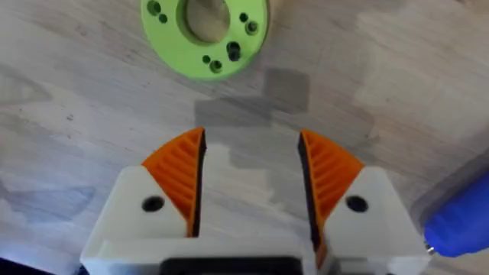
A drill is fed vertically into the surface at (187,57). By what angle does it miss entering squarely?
1°
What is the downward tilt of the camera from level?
63°
